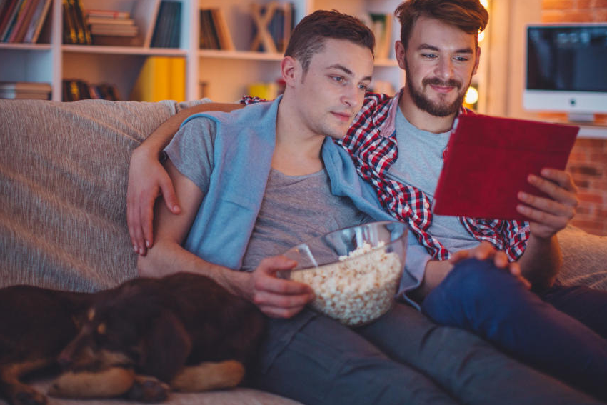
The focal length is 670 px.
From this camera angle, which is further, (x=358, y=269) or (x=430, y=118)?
(x=430, y=118)

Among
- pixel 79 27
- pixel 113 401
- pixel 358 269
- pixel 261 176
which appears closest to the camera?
pixel 113 401

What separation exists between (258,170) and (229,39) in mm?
2303

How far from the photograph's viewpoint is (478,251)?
130 cm

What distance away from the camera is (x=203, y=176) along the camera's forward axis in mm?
1523

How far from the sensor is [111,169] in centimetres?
159

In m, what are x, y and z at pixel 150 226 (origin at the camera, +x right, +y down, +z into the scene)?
(-0.33, 0.05, 1.46)

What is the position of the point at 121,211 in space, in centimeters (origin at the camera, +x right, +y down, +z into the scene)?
(-43, 2, 158)

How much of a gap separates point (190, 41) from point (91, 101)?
185cm

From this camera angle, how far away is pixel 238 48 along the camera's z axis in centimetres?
401

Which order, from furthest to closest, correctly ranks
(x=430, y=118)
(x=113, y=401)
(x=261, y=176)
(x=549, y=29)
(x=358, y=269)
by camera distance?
(x=549, y=29)
(x=430, y=118)
(x=261, y=176)
(x=358, y=269)
(x=113, y=401)

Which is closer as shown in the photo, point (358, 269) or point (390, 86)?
point (358, 269)

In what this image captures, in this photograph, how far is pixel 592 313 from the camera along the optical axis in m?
1.46

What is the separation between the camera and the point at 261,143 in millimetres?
1611

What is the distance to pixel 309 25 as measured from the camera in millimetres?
1694

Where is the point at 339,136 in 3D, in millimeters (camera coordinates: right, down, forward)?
(89, -162, 1641)

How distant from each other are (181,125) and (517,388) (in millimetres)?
963

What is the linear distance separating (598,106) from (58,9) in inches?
116

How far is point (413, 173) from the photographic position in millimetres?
1750

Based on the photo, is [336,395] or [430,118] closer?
[336,395]

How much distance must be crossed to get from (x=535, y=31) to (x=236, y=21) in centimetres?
176

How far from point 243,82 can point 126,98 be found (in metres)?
0.73

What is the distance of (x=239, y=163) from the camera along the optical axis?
5.10ft
